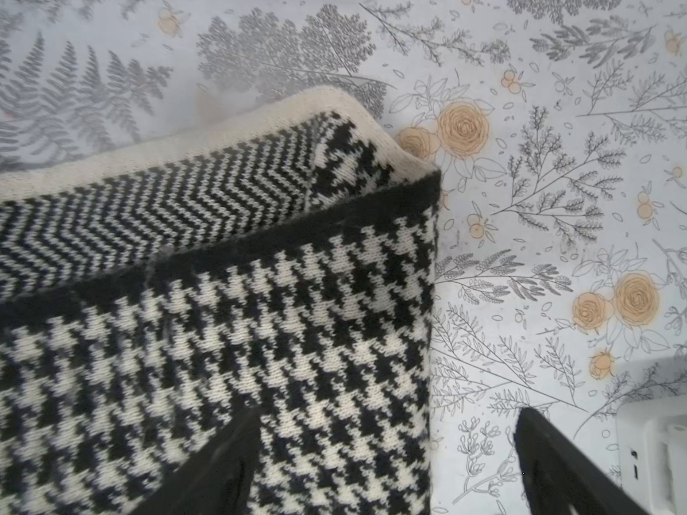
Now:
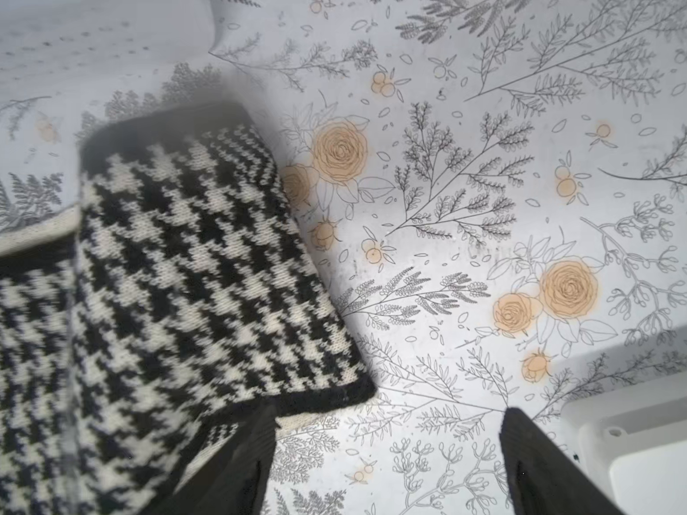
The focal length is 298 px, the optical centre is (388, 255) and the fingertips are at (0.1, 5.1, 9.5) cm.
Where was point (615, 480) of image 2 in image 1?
out of view
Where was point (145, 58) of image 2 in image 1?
out of view
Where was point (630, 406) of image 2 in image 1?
[683, 410]
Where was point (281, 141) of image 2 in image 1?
[412, 104]
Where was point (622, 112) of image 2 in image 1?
out of view
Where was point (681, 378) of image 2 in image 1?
out of view
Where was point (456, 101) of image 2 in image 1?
[569, 114]
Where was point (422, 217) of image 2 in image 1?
[526, 206]
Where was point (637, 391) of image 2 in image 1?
[680, 401]
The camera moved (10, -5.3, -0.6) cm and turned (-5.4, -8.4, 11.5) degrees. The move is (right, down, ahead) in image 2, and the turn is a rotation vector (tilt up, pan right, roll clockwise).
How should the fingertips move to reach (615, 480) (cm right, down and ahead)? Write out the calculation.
In image 1: out of view, so can't triangulate
Depth by eye ~ 15.8 cm
Right of the camera ~ 12.1 cm
Down from the camera ~ 11.2 cm
Offset = (right, down, depth) - fingertips = (12.1, 11.2, 15.8) - (0.1, 5.1, 9.5) = (12.0, 6.1, 6.3) cm
Between the fingers? no
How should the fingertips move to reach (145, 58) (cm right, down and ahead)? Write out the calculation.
In image 1: out of view, so can't triangulate
Depth by eye ~ 20.5 cm
Right of the camera ~ -16.7 cm
Down from the camera ~ -12.7 cm
Offset = (right, down, depth) - fingertips = (-16.7, -12.7, 20.5) - (0.1, 5.1, 9.5) = (-16.8, -17.8, 11.0) cm
Between the fingers? no
